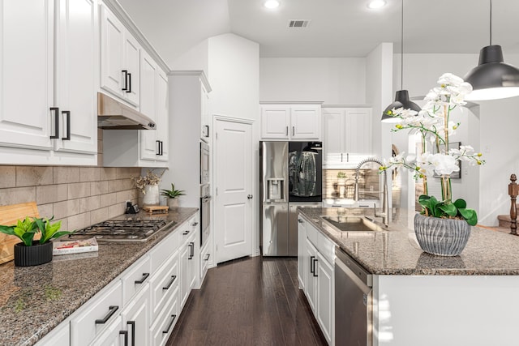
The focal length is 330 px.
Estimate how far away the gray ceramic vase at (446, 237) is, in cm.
161.2
